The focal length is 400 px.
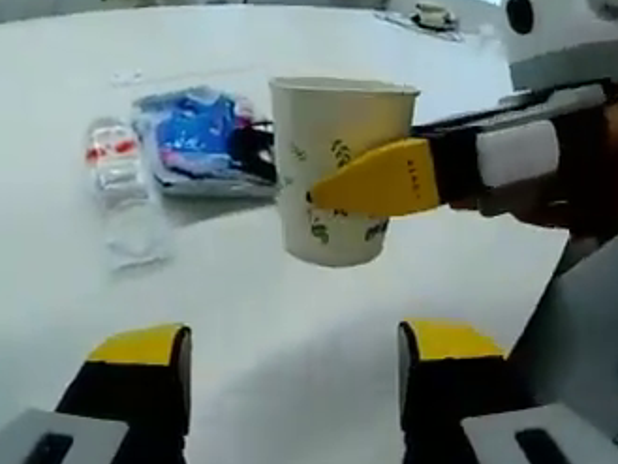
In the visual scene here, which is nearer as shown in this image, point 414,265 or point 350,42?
point 414,265

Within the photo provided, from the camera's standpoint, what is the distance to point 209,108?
413 millimetres

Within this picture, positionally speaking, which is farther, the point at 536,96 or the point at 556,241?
the point at 556,241

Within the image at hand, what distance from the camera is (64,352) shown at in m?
0.201

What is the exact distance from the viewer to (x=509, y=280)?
32.9 centimetres

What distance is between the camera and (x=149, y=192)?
334 mm

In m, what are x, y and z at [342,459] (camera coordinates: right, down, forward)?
(0.019, 0.127, 0.193)

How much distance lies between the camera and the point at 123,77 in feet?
1.724

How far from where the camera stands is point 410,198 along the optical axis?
14.1 cm

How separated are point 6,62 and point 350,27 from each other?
99.7 cm

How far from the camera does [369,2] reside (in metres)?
2.344

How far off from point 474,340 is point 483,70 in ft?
3.826

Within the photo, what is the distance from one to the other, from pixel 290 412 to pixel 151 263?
14.5 cm

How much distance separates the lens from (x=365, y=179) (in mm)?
143

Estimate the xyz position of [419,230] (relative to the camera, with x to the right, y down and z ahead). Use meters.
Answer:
(0.105, 0.000, 0.368)

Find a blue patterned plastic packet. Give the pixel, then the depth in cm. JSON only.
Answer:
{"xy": [188, 134], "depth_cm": 37.6}

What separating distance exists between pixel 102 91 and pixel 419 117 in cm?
49.3

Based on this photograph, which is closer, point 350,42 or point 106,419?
point 106,419
